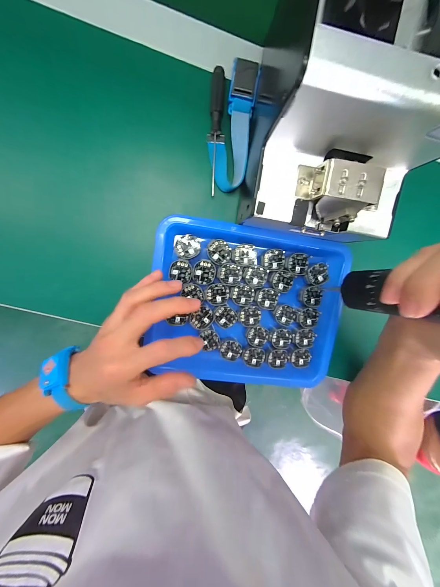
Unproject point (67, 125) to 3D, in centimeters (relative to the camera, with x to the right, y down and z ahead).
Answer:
(-32.4, -35.7, 47.9)

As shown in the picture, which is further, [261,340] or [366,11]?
[261,340]

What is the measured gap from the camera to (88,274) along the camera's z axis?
1.939ft

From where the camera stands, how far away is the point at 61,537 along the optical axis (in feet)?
0.566

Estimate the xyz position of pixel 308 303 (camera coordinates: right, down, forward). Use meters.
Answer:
(0.106, 0.012, 0.269)

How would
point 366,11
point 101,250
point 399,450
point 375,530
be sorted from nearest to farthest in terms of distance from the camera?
point 366,11 → point 375,530 → point 399,450 → point 101,250

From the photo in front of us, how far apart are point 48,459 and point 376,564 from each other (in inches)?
12.53

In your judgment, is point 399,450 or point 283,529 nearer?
point 283,529

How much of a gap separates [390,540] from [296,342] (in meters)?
0.187

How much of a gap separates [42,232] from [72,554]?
1.682ft

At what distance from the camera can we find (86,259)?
57.7cm

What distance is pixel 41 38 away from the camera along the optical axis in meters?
0.391

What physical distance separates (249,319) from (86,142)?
57.2 cm

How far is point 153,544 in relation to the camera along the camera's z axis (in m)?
0.195

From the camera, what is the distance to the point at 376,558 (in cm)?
19.1

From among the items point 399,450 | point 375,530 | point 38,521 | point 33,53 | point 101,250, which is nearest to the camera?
point 38,521

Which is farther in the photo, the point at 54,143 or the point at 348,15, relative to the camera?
the point at 54,143

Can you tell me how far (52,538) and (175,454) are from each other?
0.401 feet

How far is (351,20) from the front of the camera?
0.158 metres

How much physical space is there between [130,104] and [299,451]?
5.396 feet

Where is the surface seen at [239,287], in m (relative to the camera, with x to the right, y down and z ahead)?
(0.022, -0.007, 0.258)

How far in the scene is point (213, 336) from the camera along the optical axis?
26.3 cm

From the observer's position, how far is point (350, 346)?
318mm
